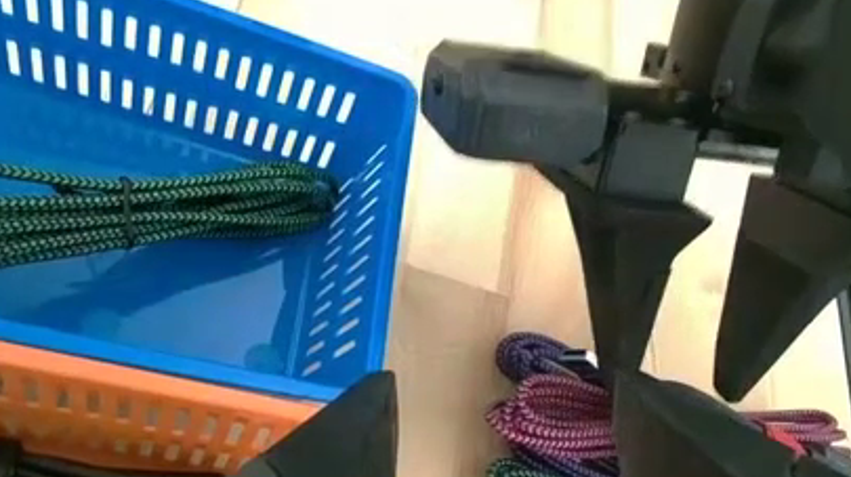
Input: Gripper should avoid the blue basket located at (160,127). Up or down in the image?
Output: Down.
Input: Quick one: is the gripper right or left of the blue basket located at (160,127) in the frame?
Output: Right.
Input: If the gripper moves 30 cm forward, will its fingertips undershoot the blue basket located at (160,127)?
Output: No.
